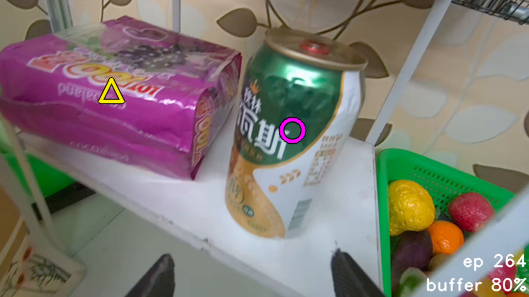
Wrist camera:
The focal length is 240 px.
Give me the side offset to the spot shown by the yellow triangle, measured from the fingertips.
8.6 centimetres to the left
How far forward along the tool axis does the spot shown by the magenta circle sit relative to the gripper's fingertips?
about 3.7 centimetres
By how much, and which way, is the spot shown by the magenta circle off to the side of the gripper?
1.9 centimetres to the right
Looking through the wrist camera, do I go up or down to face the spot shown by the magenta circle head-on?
up
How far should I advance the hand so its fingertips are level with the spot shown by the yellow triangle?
about 8.0 centimetres
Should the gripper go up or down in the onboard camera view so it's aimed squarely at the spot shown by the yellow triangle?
up
